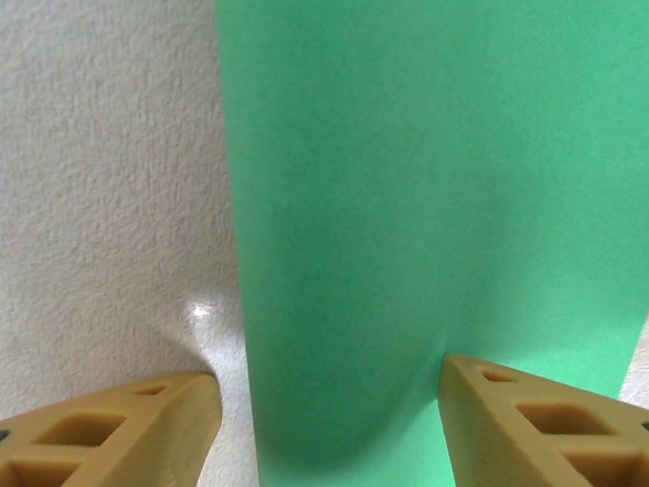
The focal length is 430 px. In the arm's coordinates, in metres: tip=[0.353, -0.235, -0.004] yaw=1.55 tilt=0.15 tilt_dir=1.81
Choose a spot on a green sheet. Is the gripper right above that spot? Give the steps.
Green sheet: at (447, 126)
Where the gripper would land: (318, 377)
Gap right in the image ≈ 0.016 m
Gap up in the image ≈ 0.056 m
Image right, in the arm's axes = (cos(yaw), sin(yaw)) = (cos(1.55), sin(1.55)) = (0.021, 1.000)
Image up, in the arm's axes = (-sin(yaw), cos(yaw)) = (-1.000, 0.021)
Move = gap right × image right + gap up × image up = 0.016 × (0.021, 1.000) + 0.056 × (-1.000, 0.021) = (-0.056, 0.017) m
New position = tip + move = (0.353, -0.235) + (-0.056, 0.017) = (0.297, -0.218) m
Length of the move = √((-0.056)² + 0.017²) = 0.059 m
Lined up (within 0.02 m)? 0.059 ≥ 0.02, so no
